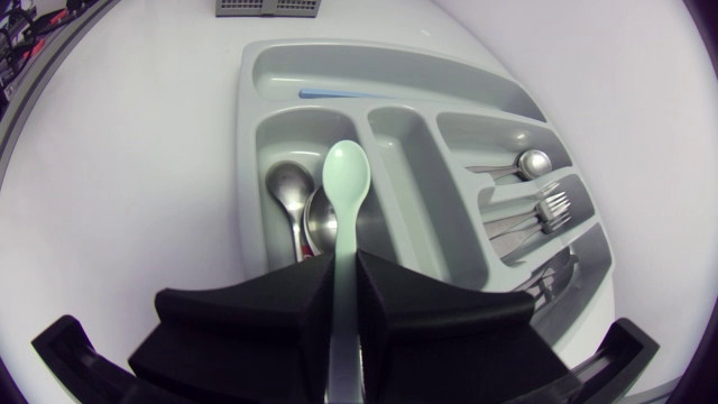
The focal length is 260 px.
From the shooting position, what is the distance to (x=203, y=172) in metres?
0.141

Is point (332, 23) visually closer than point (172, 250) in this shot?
No

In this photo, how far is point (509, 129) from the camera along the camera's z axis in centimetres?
21.8

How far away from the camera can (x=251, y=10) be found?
25.2cm

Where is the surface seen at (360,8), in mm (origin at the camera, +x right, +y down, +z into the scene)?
(22, -325, 375)

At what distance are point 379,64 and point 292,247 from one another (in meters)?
0.178

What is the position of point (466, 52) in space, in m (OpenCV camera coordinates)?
(0.243, -0.284, 0.433)

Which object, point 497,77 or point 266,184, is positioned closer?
point 266,184

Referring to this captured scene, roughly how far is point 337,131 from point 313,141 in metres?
0.019

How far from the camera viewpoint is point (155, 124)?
145 mm

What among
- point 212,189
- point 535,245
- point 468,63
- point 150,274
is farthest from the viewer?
point 468,63

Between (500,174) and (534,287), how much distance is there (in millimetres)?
114

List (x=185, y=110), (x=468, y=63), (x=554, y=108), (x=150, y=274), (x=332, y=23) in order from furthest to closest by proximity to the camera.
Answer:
(x=554, y=108)
(x=332, y=23)
(x=468, y=63)
(x=185, y=110)
(x=150, y=274)

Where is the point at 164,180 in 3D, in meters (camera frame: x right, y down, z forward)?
(-0.115, -0.006, 0.129)

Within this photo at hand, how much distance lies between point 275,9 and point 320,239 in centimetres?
30.1

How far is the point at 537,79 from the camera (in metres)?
0.442

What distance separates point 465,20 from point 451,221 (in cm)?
76.1

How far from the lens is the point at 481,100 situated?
290 mm

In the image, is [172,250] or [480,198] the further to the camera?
[480,198]

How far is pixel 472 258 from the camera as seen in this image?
12.2 centimetres

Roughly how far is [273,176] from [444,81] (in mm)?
215

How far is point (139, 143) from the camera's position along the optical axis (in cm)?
13.3

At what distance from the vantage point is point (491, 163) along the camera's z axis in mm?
238
